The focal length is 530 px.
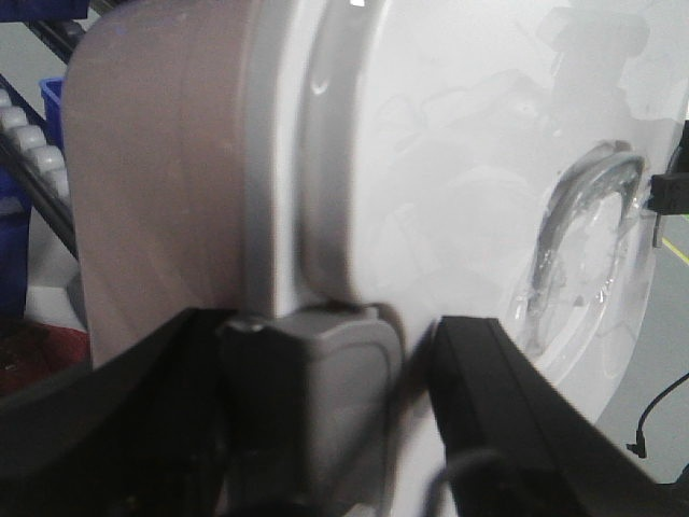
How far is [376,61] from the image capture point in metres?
0.085

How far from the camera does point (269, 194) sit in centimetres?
8.9

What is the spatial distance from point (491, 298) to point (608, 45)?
0.079m

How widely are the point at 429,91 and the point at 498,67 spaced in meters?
0.024

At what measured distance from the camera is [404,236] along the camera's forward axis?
0.340 ft

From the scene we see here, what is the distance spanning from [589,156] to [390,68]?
10.6 cm

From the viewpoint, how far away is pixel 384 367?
103 mm

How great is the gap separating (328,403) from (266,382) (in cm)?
1.1

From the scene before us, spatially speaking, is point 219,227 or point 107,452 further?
point 219,227

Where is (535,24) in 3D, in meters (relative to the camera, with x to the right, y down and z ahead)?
(0.045, -0.046, 0.117)

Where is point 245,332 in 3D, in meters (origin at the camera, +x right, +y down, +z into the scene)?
(-0.015, 0.017, 0.091)

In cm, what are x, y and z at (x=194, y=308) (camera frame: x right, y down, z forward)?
(-2.7, 1.5, 10.6)

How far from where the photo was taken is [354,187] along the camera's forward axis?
0.089m

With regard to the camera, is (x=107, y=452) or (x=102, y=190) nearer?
(x=107, y=452)

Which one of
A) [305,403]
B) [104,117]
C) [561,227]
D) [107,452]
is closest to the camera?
[107,452]

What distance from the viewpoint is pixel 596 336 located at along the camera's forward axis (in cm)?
24.6

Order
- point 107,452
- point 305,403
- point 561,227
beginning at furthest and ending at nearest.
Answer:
point 561,227 → point 305,403 → point 107,452

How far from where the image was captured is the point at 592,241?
19.4 cm

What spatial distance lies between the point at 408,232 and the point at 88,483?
2.67 inches

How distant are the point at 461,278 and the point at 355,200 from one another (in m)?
0.048

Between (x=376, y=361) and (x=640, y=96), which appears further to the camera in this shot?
(x=640, y=96)

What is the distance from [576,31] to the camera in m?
0.134

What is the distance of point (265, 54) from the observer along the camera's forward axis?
86 millimetres
